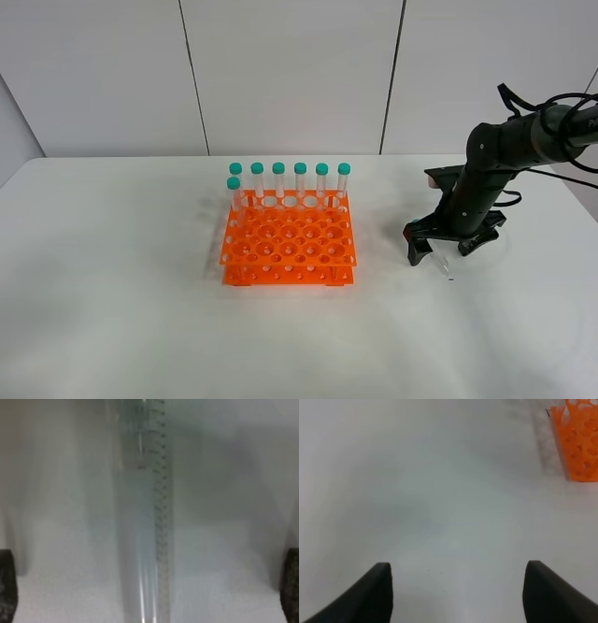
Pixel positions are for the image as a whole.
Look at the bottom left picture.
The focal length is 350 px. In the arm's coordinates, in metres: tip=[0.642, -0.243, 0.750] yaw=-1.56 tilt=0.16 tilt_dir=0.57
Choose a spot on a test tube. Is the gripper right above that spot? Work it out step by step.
Test tube: pixel (141, 489)
Spot straight below the gripper: (146, 552)
Error right in the image ≈ -0.002 m
Error up in the image ≈ 0.025 m
Image right, in the arm's axes = (cos(yaw), sin(yaw)) = (cos(-1.56), sin(-1.56)) = (0.011, -1.000)
Image up, in the arm's axes = (-sin(yaw), cos(yaw)) = (1.000, 0.011)
Move = error right · image right + error up · image up = -0.002 · (0.011, -1.000) + 0.025 · (1.000, 0.011) = (0.025, 0.002) m
Goal = tip + move = (0.642, -0.243) + (0.025, 0.002) = (0.667, -0.241) m
Length of the move = √(0.025² + 0.002²) = 0.025 m
Lined up (within 0.02 m)? 0.025 ≥ 0.02, so no
